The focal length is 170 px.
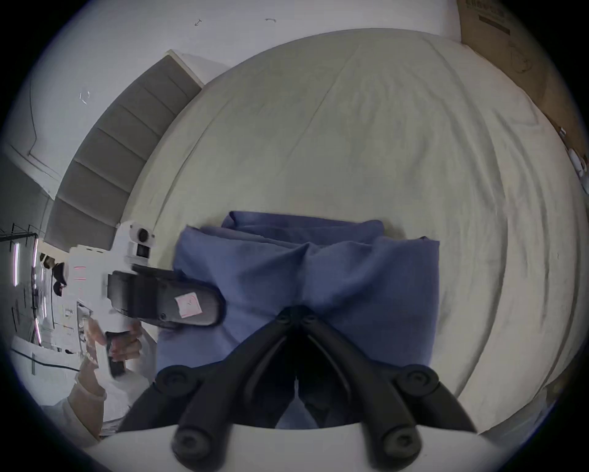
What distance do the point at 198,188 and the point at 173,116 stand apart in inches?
32.68

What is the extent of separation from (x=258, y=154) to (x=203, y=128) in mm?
257

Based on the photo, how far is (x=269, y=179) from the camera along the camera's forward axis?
179 mm

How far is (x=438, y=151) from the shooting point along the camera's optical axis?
0.380 feet

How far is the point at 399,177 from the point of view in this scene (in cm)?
12.6

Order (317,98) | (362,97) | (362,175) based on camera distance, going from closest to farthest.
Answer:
(362,175) → (362,97) → (317,98)

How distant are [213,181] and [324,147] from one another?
158 millimetres

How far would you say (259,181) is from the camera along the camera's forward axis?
18.4 centimetres

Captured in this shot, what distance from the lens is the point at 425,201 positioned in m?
0.112

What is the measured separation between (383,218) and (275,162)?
0.424ft

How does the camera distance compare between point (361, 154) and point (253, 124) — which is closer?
point (361, 154)

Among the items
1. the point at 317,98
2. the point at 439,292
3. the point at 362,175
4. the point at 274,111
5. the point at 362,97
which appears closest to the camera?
the point at 439,292

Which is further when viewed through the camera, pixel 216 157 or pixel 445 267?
pixel 216 157

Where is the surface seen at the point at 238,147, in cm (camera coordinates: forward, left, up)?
(22.7, 8.2, 13.1)

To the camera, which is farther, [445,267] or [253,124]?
[253,124]

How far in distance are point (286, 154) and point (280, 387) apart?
204 mm

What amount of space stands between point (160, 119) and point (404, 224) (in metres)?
1.040

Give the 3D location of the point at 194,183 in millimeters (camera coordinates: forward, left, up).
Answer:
(244, 161, 85)

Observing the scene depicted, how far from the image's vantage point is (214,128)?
29.3 cm

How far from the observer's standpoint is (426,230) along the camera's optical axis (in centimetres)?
10.6

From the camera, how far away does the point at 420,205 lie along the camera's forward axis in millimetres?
113

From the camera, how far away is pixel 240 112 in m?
0.274

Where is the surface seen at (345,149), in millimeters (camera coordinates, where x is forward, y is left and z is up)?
(155, -51, 86)
